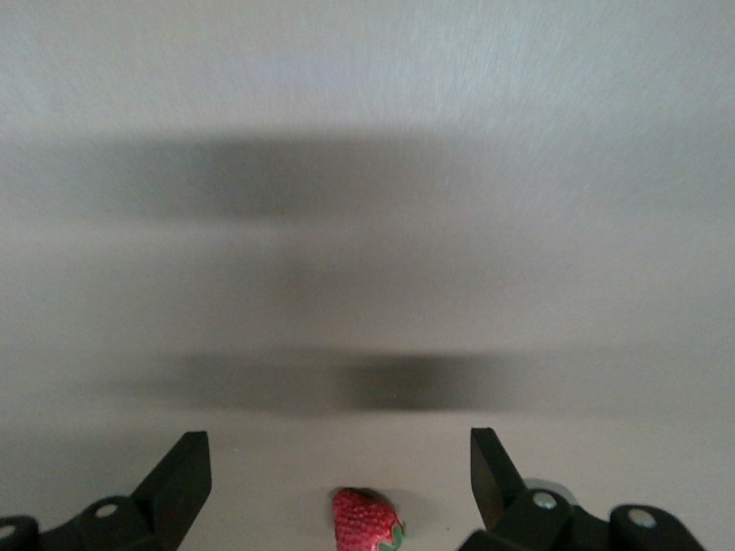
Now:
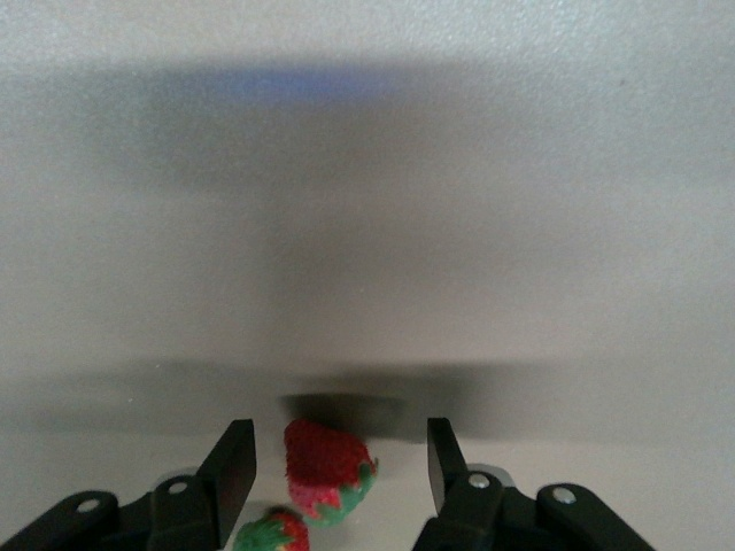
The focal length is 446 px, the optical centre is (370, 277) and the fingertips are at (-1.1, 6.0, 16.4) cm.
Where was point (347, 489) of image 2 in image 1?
[384, 545]
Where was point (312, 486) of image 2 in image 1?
[357, 546]
